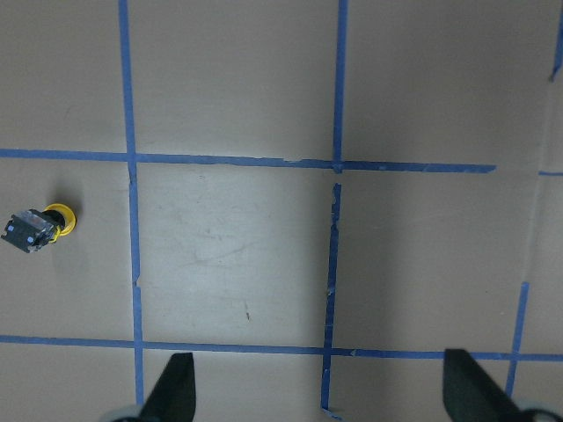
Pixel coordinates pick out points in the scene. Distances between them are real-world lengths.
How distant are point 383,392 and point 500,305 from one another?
0.186m

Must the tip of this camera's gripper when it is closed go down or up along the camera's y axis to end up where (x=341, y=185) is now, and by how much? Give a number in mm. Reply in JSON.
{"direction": "up", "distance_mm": 89}

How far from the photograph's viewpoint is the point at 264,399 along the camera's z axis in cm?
53.6

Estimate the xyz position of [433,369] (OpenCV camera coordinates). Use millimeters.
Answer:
(193, 204, 528)

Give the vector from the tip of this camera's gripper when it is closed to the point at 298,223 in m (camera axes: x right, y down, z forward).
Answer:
(0.005, -0.044, 0.330)

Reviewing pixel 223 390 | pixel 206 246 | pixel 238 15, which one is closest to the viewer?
pixel 238 15

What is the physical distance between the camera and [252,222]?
490mm

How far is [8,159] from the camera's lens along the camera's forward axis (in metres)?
0.476

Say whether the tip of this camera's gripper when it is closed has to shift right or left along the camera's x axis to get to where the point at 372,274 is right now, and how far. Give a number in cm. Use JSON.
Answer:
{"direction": "right", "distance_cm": 9.7}

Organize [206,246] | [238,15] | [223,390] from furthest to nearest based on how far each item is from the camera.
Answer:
[223,390] > [206,246] > [238,15]

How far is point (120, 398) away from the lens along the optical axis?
0.535 m

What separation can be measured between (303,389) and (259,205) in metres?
0.250

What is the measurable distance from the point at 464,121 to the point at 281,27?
9.19 inches

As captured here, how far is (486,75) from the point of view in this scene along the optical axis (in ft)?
1.502

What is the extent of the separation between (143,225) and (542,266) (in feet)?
1.606

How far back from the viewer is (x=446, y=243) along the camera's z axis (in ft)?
1.625

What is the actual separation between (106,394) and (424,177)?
489mm

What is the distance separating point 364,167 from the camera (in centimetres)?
47.7

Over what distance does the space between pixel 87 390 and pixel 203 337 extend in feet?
0.567

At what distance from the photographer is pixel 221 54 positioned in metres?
0.453

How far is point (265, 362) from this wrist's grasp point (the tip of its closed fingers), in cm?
39.2

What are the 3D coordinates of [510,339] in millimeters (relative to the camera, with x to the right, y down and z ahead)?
(290, 163, 520)

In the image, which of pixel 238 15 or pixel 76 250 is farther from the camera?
pixel 76 250

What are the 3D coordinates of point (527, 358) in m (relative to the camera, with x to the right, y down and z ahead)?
(0.314, 0.188, 0.525)

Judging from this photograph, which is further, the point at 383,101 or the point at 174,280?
the point at 174,280

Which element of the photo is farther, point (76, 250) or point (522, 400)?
point (522, 400)

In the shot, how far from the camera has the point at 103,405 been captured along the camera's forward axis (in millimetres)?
537
